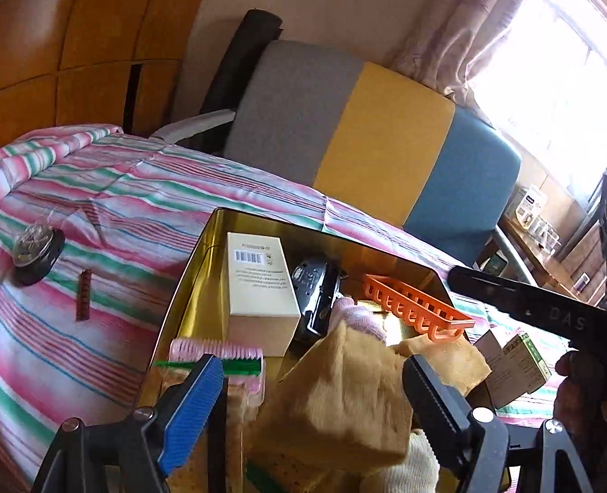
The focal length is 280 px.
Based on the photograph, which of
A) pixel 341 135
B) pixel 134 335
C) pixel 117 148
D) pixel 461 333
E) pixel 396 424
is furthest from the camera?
pixel 341 135

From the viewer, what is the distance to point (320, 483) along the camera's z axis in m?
0.130

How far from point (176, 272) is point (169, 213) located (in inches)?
4.20

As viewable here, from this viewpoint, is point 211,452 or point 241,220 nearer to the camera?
point 211,452

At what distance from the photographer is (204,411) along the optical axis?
0.284 ft

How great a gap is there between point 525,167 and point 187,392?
159.1 cm

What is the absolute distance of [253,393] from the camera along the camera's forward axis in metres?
0.133

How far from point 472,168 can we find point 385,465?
41.82 inches

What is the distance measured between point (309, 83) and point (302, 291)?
89.3 centimetres

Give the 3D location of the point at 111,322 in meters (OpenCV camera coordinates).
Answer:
(-0.162, 0.058, 0.186)

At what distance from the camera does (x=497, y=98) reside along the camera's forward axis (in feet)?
3.174

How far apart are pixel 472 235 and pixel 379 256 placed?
874 mm

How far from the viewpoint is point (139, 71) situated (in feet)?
2.703

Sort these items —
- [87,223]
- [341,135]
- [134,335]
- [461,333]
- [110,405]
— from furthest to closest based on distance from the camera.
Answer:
[341,135] → [87,223] → [461,333] → [134,335] → [110,405]

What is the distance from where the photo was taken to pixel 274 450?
12.1cm

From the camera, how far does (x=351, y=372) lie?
4.68 inches

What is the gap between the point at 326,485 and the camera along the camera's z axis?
129 mm

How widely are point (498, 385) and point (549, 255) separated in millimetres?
1354

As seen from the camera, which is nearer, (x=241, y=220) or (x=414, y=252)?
(x=241, y=220)

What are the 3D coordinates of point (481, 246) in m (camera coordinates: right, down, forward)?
(0.725, -0.018, 0.971)

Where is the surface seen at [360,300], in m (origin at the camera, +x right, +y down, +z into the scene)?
(0.063, 0.060, 0.300)

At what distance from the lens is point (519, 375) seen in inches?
8.74

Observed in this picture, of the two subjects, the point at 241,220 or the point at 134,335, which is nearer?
the point at 134,335
